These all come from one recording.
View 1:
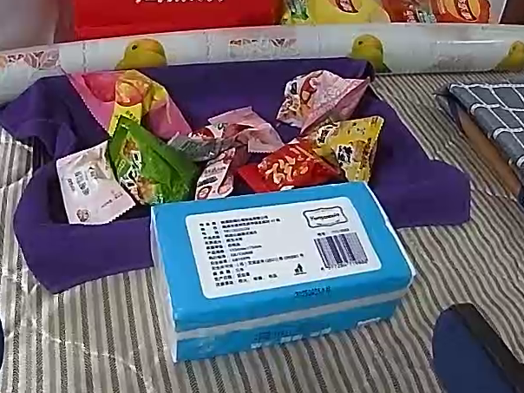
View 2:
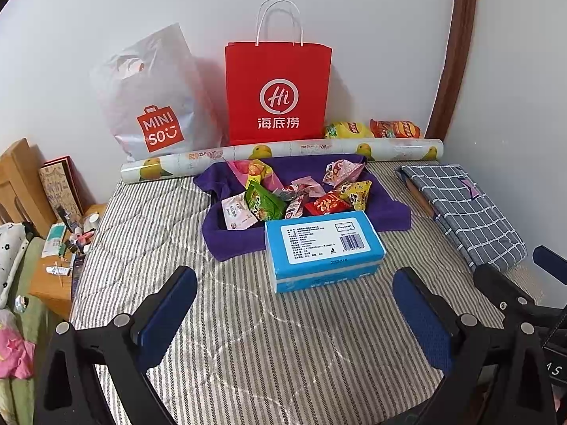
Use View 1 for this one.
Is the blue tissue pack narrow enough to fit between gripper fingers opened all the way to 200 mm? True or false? true
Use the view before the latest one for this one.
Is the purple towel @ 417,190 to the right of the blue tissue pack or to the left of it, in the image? right
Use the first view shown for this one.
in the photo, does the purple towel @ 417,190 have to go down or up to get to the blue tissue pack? down
